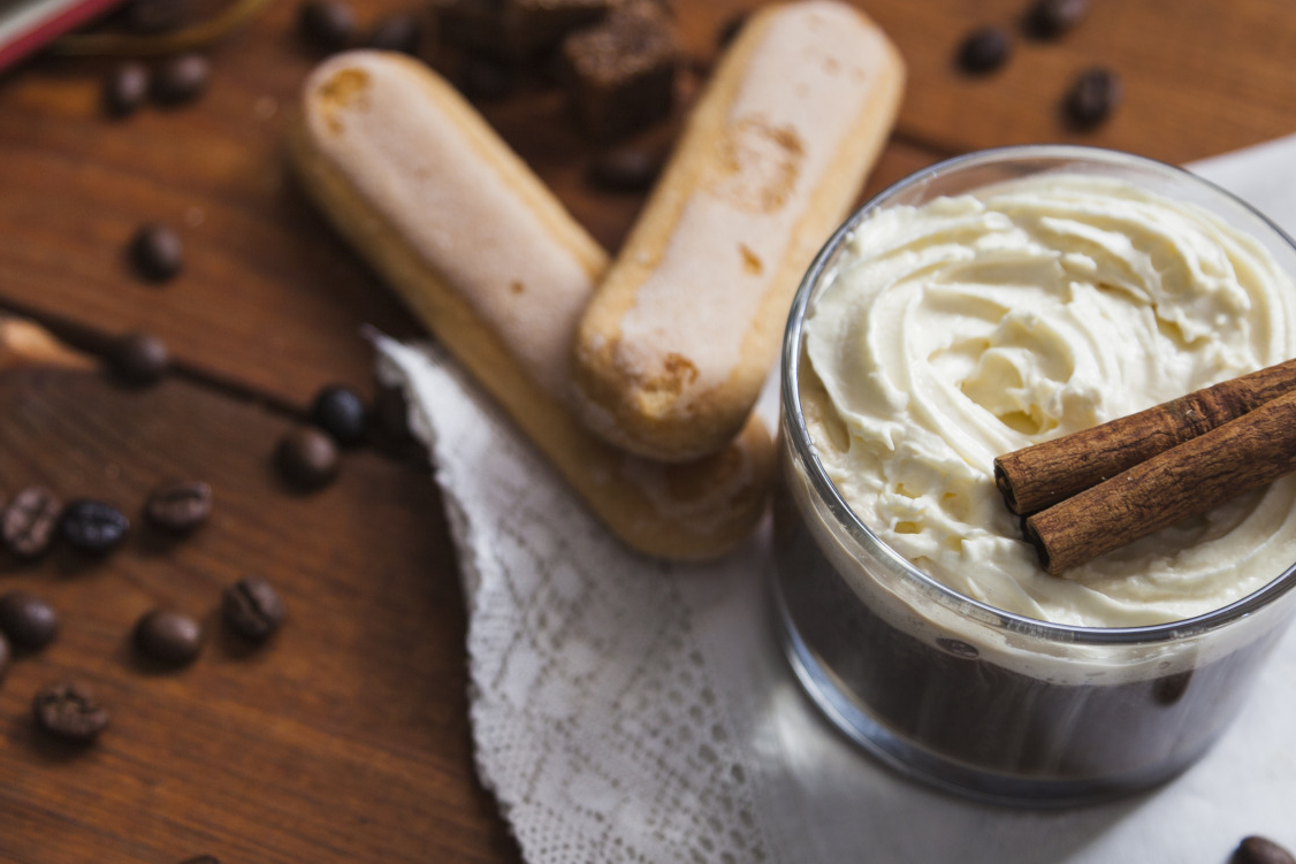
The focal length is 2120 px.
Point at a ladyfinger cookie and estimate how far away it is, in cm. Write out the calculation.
Pixel: (500, 287)
Opposite edges: (318, 66), (721, 549)
Size in pixels = √((721 - 318)² + (549 - 66)²) = 629 px
Actual size ≈ 10.5 cm
Distance = focal length · actual size / size in pixels = 2120 · 10.5 / 629 = 35.4 cm
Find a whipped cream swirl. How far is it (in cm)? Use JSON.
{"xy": [1049, 368], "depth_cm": 29.7}
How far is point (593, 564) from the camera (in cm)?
34.0
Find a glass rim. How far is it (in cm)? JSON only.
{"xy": [983, 608], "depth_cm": 27.6}
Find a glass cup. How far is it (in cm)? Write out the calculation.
Pixel: (988, 656)
Opposite edges: (993, 801), (1062, 151)
Size in pixels = √((1062 - 993)² + (801 - 151)²) = 654 px
Actual size ≈ 9.3 cm
Distance = focal length · actual size / size in pixels = 2120 · 9.3 / 654 = 30.1 cm
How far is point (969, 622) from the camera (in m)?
0.282
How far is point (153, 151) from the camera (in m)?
0.396
